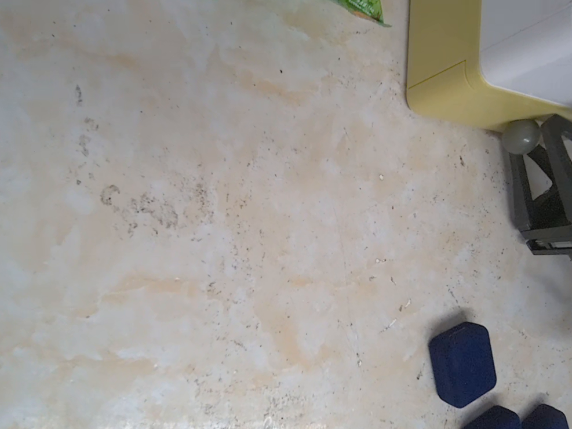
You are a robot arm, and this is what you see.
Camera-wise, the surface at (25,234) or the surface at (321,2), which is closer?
surface at (25,234)
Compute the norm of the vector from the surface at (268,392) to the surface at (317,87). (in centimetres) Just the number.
21.5
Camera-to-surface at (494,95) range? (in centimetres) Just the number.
27.9
